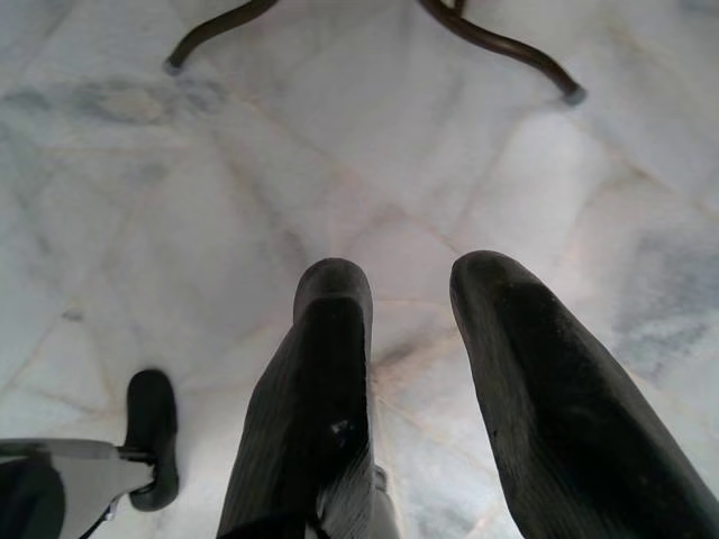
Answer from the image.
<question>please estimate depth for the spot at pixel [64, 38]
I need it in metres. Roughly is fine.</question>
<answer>0.79</answer>
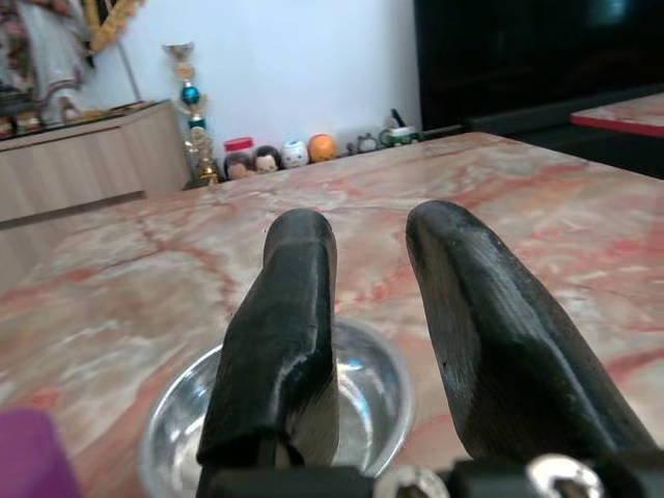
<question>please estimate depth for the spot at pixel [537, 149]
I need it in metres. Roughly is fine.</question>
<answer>0.75</answer>
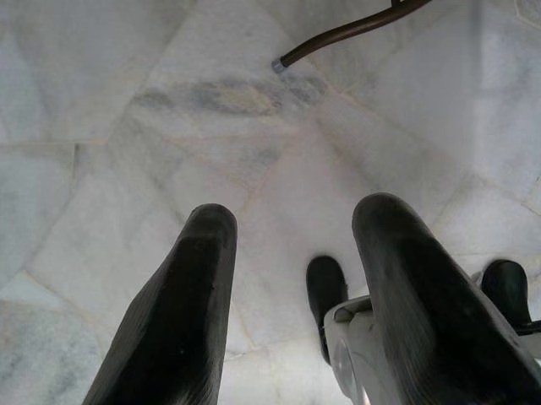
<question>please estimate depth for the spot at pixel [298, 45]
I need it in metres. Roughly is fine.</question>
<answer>0.66</answer>
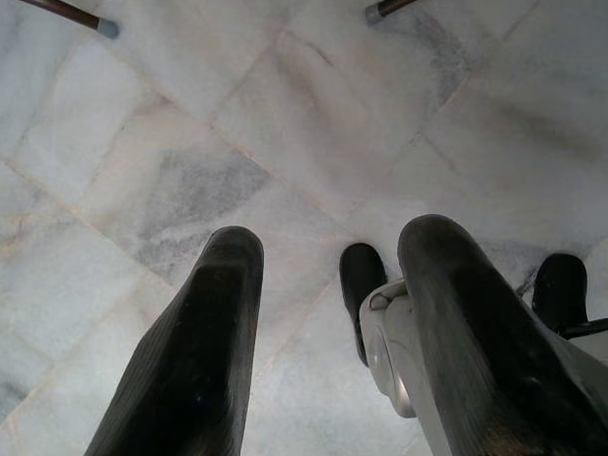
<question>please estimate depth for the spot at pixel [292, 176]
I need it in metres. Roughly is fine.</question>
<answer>0.64</answer>
